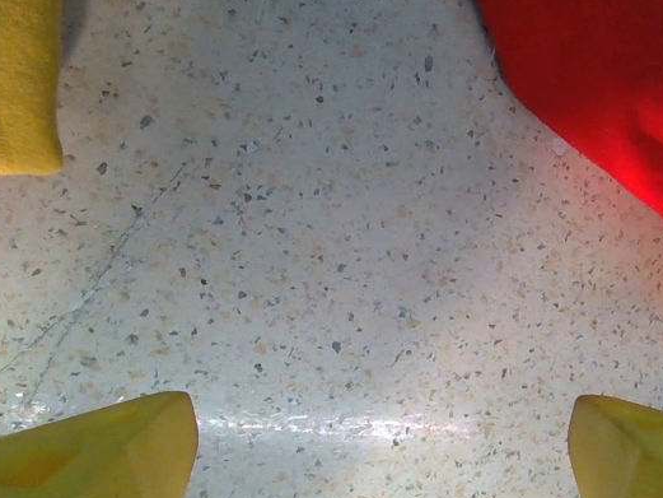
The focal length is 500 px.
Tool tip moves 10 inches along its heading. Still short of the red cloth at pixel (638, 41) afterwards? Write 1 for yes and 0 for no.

0

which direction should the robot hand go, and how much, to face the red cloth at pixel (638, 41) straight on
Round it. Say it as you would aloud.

right: three inches; up: two inches

